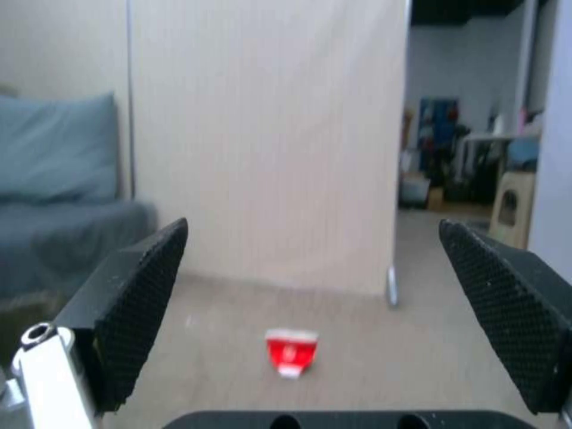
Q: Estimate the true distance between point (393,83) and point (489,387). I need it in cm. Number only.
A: 88.8
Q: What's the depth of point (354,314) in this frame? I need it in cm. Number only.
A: 115.7
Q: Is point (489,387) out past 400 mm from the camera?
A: yes
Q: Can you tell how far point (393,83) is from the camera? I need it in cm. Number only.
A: 121.7
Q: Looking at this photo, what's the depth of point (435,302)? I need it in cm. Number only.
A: 126.9
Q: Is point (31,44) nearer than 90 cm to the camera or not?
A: no
